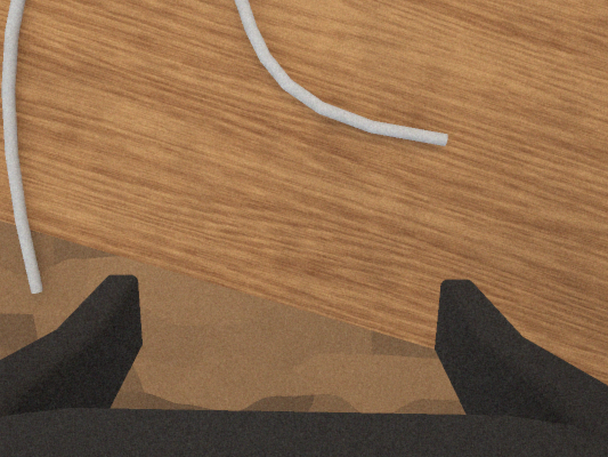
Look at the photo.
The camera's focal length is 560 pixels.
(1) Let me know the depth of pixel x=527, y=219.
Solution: approx. 325 mm
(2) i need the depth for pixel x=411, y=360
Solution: approx. 351 mm
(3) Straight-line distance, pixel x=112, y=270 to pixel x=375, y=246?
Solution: approx. 157 mm
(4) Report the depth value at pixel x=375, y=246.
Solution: approx. 329 mm
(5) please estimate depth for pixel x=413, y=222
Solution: approx. 325 mm
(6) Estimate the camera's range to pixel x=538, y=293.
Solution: approx. 338 mm
